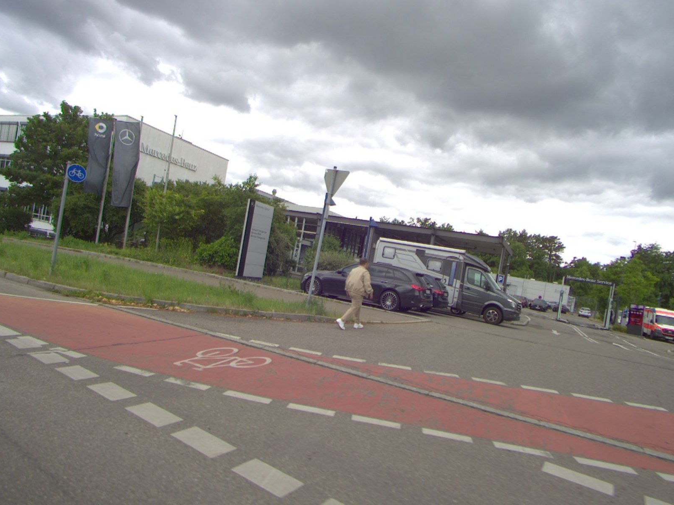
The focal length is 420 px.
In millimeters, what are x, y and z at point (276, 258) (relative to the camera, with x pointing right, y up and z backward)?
(-2910, -296, -20076)

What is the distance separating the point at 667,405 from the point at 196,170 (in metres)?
47.5

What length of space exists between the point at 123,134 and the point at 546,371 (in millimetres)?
22788

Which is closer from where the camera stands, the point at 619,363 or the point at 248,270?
the point at 619,363

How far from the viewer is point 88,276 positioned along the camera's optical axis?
10.9 meters

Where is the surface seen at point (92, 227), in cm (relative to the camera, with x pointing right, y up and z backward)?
(-1569, 156, -2659)

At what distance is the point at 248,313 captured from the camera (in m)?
9.05

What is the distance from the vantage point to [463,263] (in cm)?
1784

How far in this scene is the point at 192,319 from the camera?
8218 millimetres

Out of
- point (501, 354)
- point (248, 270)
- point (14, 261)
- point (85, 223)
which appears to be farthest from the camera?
point (85, 223)

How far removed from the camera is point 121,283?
415 inches

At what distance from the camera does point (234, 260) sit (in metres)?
17.9

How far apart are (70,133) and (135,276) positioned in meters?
24.4

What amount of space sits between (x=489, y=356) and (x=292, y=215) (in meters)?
23.3

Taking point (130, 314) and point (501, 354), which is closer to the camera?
point (130, 314)

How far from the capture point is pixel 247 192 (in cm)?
1950

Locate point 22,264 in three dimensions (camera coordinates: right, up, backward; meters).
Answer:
(-8.57, -0.33, -11.27)

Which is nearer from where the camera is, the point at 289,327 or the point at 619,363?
the point at 289,327

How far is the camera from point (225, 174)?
169 feet

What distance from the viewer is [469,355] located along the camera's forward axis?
7954mm

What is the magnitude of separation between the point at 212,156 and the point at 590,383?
48.1 meters

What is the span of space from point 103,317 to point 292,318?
12.3 feet

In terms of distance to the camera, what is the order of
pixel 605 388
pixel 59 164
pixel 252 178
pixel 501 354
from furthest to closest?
pixel 59 164 → pixel 252 178 → pixel 501 354 → pixel 605 388
